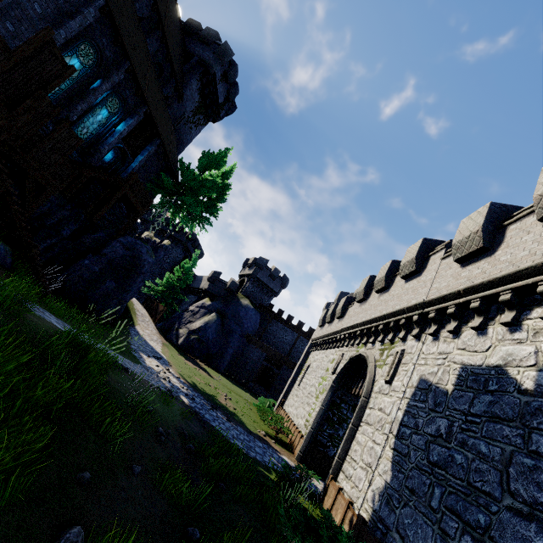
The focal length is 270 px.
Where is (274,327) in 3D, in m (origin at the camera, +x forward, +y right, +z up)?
(44.47, 0.49, -9.10)

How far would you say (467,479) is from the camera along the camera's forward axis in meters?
5.76

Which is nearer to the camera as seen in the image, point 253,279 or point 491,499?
point 491,499

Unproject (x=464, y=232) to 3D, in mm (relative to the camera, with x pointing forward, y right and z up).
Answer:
(9523, 6771, 1354)

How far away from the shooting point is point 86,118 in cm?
1622

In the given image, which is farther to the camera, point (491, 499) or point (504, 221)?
point (504, 221)

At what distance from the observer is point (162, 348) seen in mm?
24234

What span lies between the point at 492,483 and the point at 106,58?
2346 cm

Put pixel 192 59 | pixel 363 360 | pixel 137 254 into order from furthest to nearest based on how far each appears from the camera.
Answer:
pixel 192 59 → pixel 137 254 → pixel 363 360

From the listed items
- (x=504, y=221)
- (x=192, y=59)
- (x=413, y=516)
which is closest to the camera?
(x=413, y=516)

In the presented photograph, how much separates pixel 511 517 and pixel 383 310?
999 cm

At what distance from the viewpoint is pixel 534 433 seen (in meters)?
5.05

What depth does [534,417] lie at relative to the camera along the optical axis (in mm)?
5207

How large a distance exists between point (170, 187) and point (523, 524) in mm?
25519

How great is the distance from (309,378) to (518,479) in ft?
63.1

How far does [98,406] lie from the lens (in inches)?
219

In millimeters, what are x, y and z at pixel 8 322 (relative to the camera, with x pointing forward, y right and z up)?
(4742, -4587, -897)

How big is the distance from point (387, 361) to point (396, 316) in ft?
6.92

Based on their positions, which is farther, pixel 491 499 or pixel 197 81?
pixel 197 81

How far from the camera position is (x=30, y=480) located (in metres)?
3.20

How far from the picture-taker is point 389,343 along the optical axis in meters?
12.6

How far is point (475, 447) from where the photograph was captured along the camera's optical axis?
19.6 ft

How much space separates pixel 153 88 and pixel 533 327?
82.0 ft
